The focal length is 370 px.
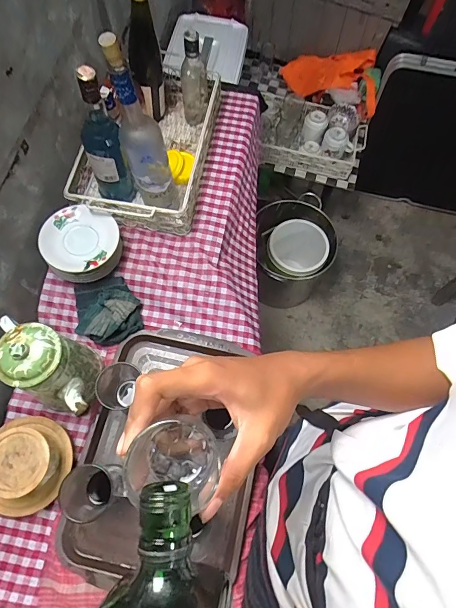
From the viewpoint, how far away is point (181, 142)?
899 mm

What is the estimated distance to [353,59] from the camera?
4.392 ft

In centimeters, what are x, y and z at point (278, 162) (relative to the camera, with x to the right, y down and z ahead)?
(17.8, -49.8, 131.2)

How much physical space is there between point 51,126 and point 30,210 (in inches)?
6.91

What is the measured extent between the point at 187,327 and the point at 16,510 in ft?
1.393

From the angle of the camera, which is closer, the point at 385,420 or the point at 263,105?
the point at 385,420

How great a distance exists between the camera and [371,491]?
0.277 m

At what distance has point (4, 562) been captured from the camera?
62.3 centimetres

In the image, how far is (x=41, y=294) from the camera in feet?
2.530

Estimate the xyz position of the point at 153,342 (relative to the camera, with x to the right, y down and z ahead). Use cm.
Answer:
(-15.1, 7.7, 75.3)

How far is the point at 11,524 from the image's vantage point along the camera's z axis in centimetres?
63.9

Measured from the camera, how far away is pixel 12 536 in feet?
2.084

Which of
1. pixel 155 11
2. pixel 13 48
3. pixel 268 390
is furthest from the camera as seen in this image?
pixel 155 11

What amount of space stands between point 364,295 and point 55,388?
1.360 m

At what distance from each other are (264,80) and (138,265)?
1.087m

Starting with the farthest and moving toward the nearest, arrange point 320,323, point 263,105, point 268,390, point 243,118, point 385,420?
point 320,323
point 263,105
point 243,118
point 385,420
point 268,390

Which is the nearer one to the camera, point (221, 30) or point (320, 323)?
point (221, 30)

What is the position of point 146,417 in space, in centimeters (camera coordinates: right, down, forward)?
(-5.0, 6.9, 22.7)

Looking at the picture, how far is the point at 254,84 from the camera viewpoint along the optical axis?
147.4cm

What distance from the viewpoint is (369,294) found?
1.621m

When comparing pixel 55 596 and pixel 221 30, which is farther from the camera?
pixel 221 30

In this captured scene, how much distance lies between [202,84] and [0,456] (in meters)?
0.847

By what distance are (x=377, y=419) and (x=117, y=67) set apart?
55.8 centimetres
